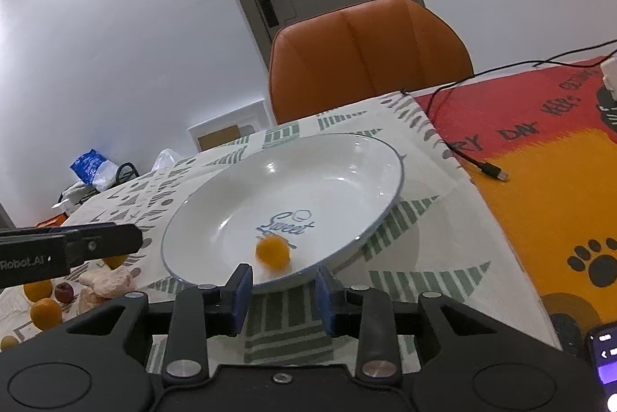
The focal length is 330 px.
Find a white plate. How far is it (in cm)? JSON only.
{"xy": [323, 191], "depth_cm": 30.7}
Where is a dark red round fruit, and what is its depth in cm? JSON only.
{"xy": [63, 292], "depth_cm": 30.4}
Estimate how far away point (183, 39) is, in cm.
158.2
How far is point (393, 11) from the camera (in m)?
0.683
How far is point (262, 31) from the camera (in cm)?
154.3
